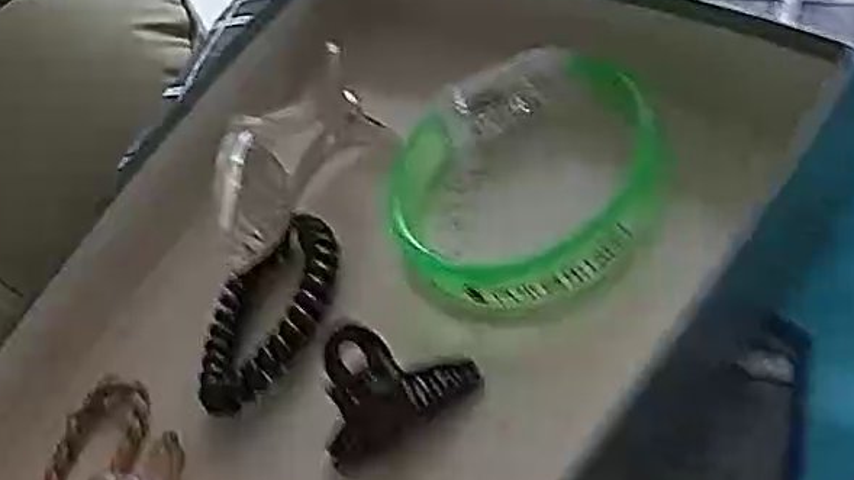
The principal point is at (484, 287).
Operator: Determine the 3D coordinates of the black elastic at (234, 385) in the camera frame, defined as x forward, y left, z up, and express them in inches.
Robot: [9.5, 2.5, -0.9]
